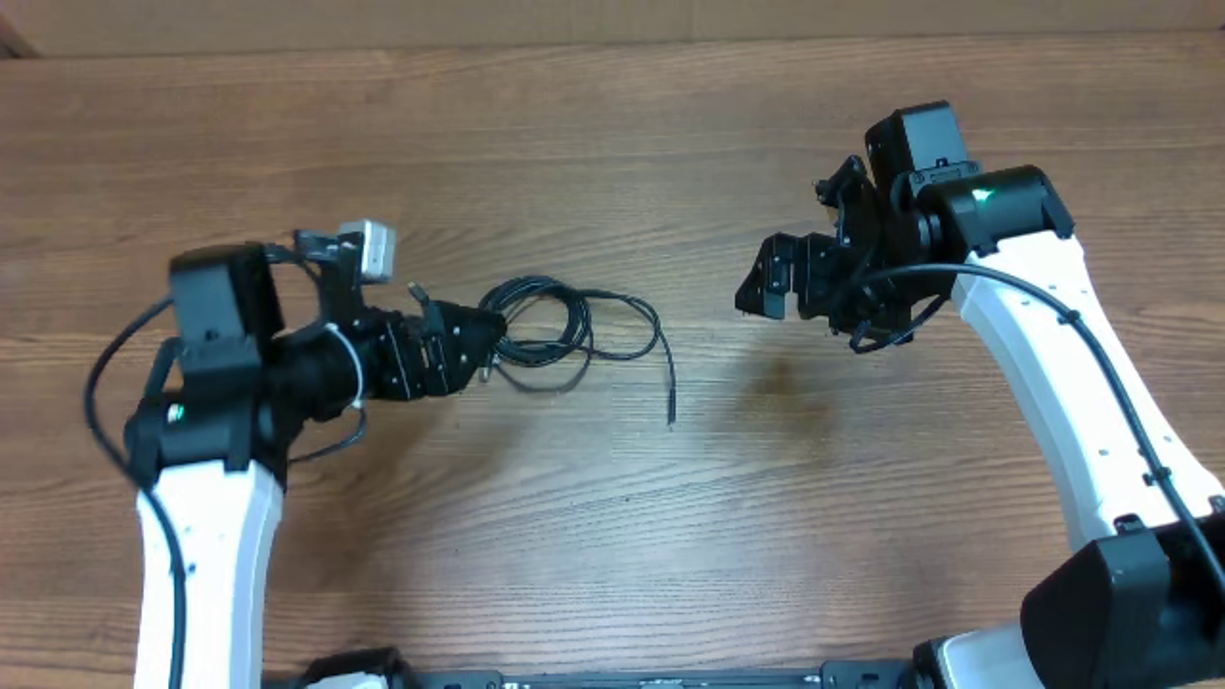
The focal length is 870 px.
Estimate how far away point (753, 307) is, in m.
0.727
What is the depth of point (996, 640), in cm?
58.9
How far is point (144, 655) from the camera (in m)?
0.427
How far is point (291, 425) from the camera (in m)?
0.532
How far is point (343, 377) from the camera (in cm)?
60.2
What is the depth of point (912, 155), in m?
0.594
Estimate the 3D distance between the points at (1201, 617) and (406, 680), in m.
0.552
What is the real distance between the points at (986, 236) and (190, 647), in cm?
48.2
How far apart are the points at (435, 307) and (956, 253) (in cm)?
34.0
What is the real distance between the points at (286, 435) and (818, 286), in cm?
40.0
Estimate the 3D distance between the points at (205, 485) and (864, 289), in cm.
46.3
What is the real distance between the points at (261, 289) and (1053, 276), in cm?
47.8
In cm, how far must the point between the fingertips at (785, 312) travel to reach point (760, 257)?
9.1
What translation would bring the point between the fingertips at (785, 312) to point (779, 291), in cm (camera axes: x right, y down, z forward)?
-2.3, -1.3, -9.5
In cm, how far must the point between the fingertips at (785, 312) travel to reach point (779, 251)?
10.1
